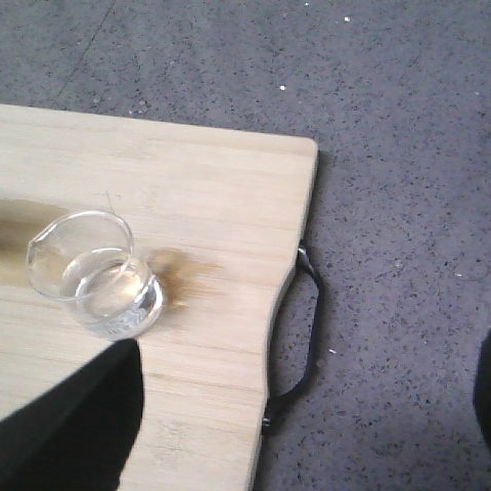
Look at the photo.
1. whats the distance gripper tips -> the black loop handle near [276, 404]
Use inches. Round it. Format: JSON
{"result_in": 6}
